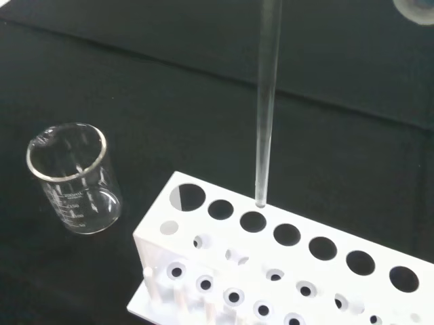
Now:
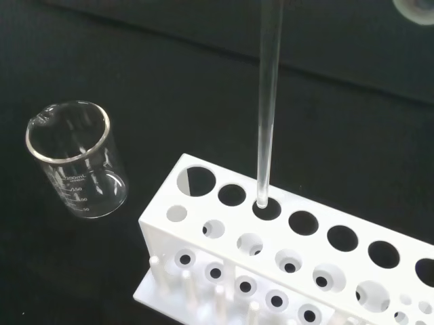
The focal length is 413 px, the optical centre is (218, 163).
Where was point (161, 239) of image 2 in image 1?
[154, 252]
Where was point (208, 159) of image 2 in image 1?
[199, 176]
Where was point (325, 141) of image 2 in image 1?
[309, 159]
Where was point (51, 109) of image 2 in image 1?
[50, 131]
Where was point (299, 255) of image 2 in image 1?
[283, 265]
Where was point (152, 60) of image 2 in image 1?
[144, 83]
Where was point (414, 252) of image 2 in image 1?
[389, 261]
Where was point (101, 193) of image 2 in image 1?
[96, 210]
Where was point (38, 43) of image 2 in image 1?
[35, 67]
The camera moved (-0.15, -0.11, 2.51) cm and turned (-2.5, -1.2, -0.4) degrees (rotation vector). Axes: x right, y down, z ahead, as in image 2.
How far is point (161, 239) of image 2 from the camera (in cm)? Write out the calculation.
In image 1: (154, 252)
Lens distortion: small
With the camera's turn undone = (154, 252) rotated by (2.5, 1.2, 0.4) degrees = (163, 233)
Parallax in y = 233 - 239 = -6 px, too small to triangulate
Estimated depth: about 32.3 cm
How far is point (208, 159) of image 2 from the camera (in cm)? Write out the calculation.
In image 1: (199, 176)
Lens distortion: small
With the camera's turn undone = (199, 176) rotated by (2.5, 1.2, 0.4) degrees = (208, 158)
Parallax in y = 158 - 159 = -1 px, too small to triangulate
Estimated depth: about 45.6 cm
